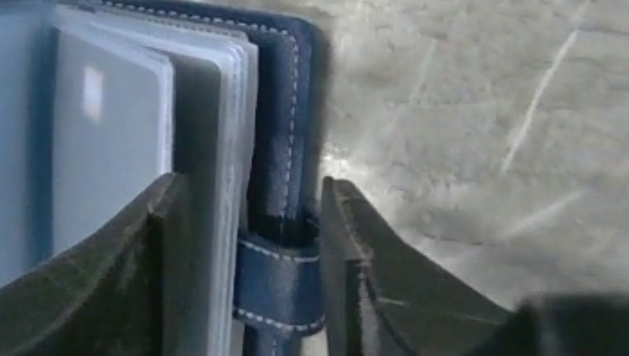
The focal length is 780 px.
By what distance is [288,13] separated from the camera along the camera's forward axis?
16.7 cm

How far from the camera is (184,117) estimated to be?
0.547 feet

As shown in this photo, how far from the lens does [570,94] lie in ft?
0.49

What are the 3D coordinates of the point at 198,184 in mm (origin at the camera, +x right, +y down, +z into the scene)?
(-25, 1, 170)

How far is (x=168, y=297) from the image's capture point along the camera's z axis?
13.7 cm

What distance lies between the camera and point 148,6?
0.586 feet

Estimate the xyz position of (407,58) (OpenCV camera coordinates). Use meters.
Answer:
(0.019, -0.025, 0.160)

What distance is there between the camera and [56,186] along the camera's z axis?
0.618 feet

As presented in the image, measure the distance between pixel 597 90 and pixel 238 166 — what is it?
0.07 m

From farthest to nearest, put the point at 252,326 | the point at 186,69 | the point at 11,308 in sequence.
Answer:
the point at 252,326 > the point at 186,69 > the point at 11,308

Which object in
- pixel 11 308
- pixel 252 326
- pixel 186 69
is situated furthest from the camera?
pixel 252 326

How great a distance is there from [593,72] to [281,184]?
0.07 m

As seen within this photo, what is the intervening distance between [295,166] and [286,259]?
0.02 meters

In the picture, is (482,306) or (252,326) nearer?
(482,306)

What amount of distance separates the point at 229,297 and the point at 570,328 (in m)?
0.14

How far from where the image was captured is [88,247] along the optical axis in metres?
0.11

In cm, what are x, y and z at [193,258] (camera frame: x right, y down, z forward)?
(-2.7, 1.7, 17.4)

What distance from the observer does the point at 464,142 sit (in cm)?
16.0

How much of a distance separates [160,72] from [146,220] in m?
0.05

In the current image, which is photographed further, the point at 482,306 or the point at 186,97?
the point at 186,97

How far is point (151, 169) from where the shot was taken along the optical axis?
0.554 ft

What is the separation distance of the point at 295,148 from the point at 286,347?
0.05 metres
